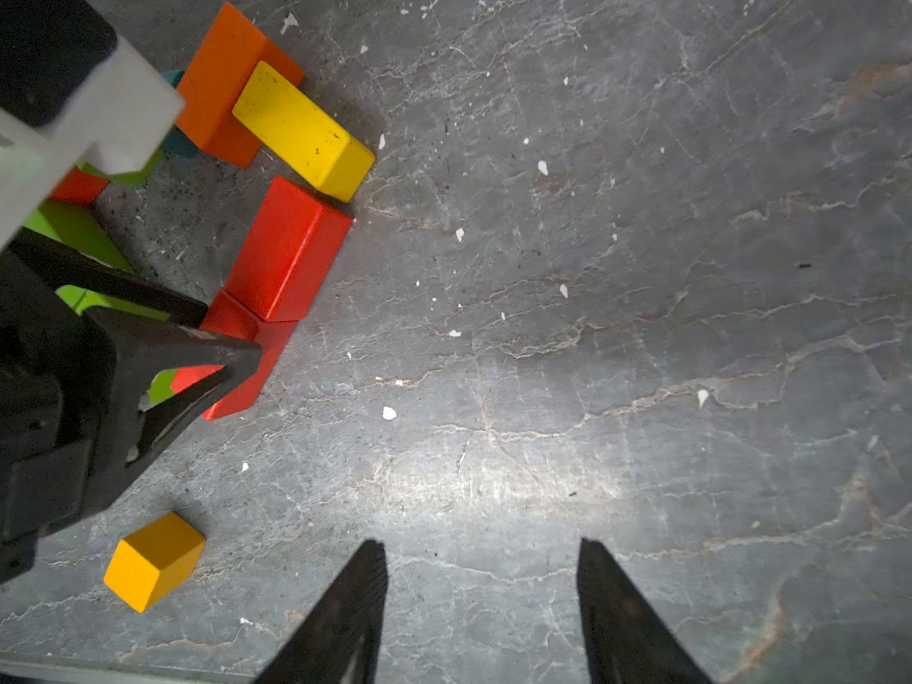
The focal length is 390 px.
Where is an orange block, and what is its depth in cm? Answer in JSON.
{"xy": [236, 46], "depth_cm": 18.5}
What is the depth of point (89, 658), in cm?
26.7
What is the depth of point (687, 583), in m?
0.19
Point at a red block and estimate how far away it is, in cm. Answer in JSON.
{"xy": [291, 248], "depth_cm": 18.7}
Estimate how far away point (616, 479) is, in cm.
19.5
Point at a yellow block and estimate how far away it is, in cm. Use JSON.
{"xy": [310, 141], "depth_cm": 18.2}
